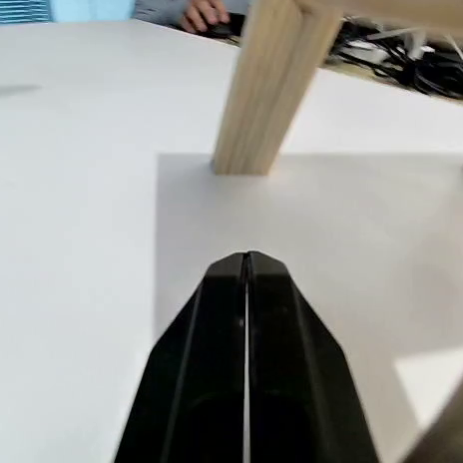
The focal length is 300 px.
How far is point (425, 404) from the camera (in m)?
0.103
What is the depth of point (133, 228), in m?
0.154
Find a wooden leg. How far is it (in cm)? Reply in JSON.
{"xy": [290, 38], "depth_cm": 15.1}
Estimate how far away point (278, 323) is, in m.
0.066
